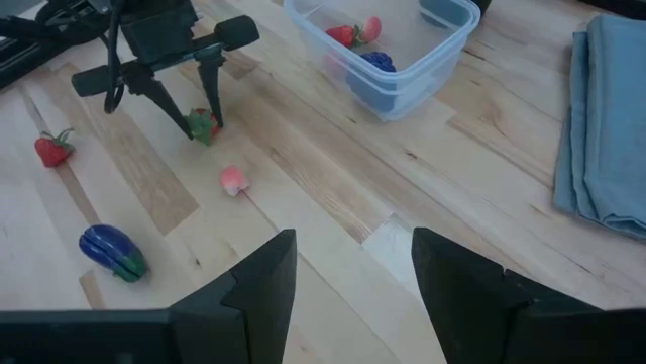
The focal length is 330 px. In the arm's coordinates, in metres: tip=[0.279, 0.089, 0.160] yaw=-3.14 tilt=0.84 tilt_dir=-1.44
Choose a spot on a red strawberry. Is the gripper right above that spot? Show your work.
Red strawberry: pixel (370, 31)
Where the gripper would land: (367, 305)
Error right in the picture ≈ 0.021 m
Error up in the picture ≈ 0.306 m
Picture right, in the arm's axes = (cos(yaw), sin(yaw)) = (cos(-3.14), sin(-3.14)) = (-1.000, -0.002)
Picture up, in the arm's axes = (-sin(yaw), cos(yaw)) = (0.002, -1.000)
Move = error right * picture right + error up * picture up = 0.021 * (-1.000, -0.002) + 0.306 * (0.002, -1.000) = (-0.020, -0.306) m
Goal = tip + move = (0.279, 0.089) + (-0.020, -0.306) = (0.259, -0.217) m
Distance to move = sqrt((-0.020)^2 + (-0.306)^2) = 0.307 m
Lined up (within 0.02 m)? 0.307 >= 0.02, so no
